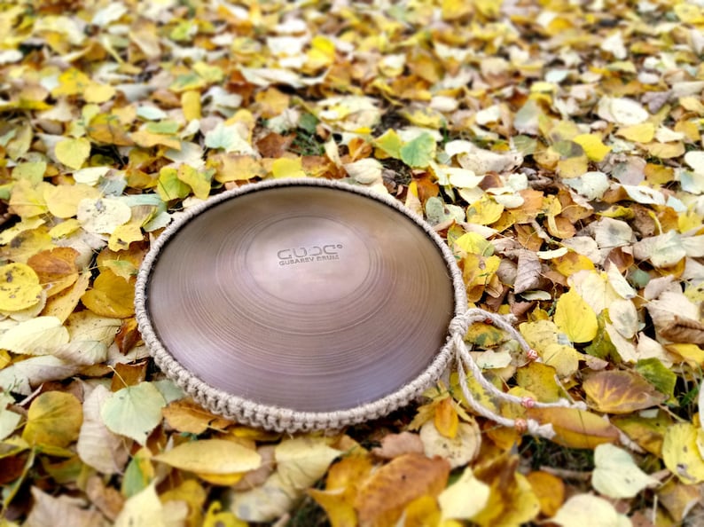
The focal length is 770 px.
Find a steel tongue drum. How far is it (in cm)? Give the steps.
Pixel: (301, 304)
Edges: (136, 302), (465, 307)
Span in pixels = √((465 - 136)² + (307 - 302)²) = 329 px
Physical span ≈ 31.1 cm
Distance from the camera = focal length · physical span / span in pixels = 770 · 31.1 / 329 = 72.8 cm
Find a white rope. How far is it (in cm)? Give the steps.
Pixel: (369, 409)
Edges: (135, 310), (582, 405)
Span in pixels = √((582 - 135)² + (405 - 310)²) = 457 px
Physical span ≈ 41.0 cm
Distance from the camera = focal length · physical span / span in pixels = 770 · 41.0 / 457 = 69.1 cm
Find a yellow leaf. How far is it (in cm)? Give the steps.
Pixel: (211, 457)
Edges: (154, 456), (261, 459)
Span in pixels = √((261 - 154)² + (459 - 456)²) = 107 px
Physical span ≈ 9.2 cm
Distance from the camera = focal length · physical span / span in pixels = 770 · 9.2 / 107 = 66.2 cm
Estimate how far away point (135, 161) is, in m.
0.97
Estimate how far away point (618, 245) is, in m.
0.87
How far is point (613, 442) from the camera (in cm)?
69.0
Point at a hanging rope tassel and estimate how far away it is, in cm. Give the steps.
Pixel: (487, 386)
Edges: (455, 317), (545, 437)
Span in pixels = √((545 - 455)² + (437 - 317)²) = 150 px
Physical span ≈ 14.0 cm
Distance from the camera = focal length · physical span / span in pixels = 770 · 14.0 / 150 = 71.9 cm
